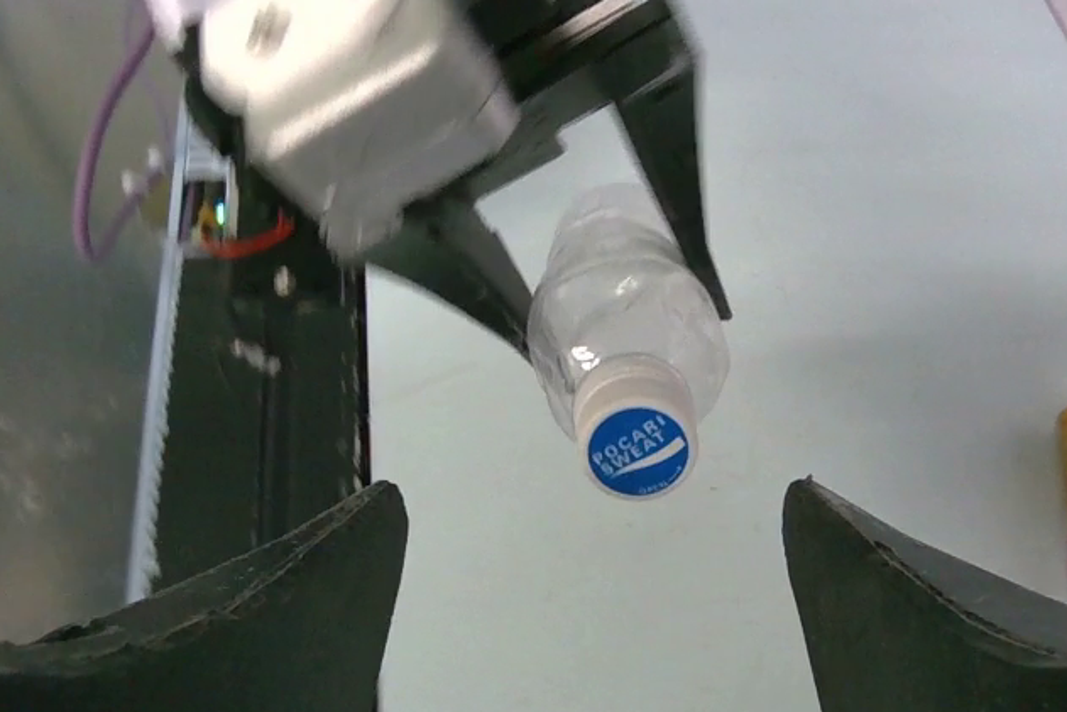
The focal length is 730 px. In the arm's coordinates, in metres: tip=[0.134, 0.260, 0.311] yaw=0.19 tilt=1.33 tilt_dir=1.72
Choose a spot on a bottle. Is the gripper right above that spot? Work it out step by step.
Bottle: at (626, 328)
Spot straight below the gripper: (519, 661)
Offset right in the image ≈ 0.014 m
Offset up in the image ≈ 0.058 m
Image right, in the arm's axes = (cos(yaw), sin(yaw)) = (cos(0.19), sin(0.19)) = (0.982, 0.189)
Image up, in the arm's axes = (-sin(yaw), cos(yaw)) = (-0.189, 0.982)
Move = offset right × image right + offset up × image up = 0.014 × (0.982, 0.189) + 0.058 × (-0.189, 0.982) = (0.003, 0.060) m
Target = tip + move = (0.134, 0.260) + (0.003, 0.060) = (0.137, 0.320) m
Distance to move = √(0.003² + 0.060²) = 0.060 m
Lined up (within 0.02 m)? 0.060 ≥ 0.02, so no
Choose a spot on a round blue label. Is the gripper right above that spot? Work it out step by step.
Round blue label: at (640, 440)
Spot straight below the gripper: (519, 661)
Offset right in the image ≈ 0.014 m
Offset up in the image ≈ 0.019 m
Image right, in the arm's axes = (cos(yaw), sin(yaw)) = (cos(0.19), sin(0.19)) = (0.982, 0.189)
Image up, in the arm's axes = (-sin(yaw), cos(yaw)) = (-0.189, 0.982)
Move = offset right × image right + offset up × image up = 0.014 × (0.982, 0.189) + 0.019 × (-0.189, 0.982) = (0.010, 0.021) m
Target = tip + move = (0.134, 0.260) + (0.010, 0.021) = (0.144, 0.281) m
Distance to move = √(0.010² + 0.021²) = 0.023 m
Lined up (within 0.02 m)? 0.023 ≥ 0.02, so no
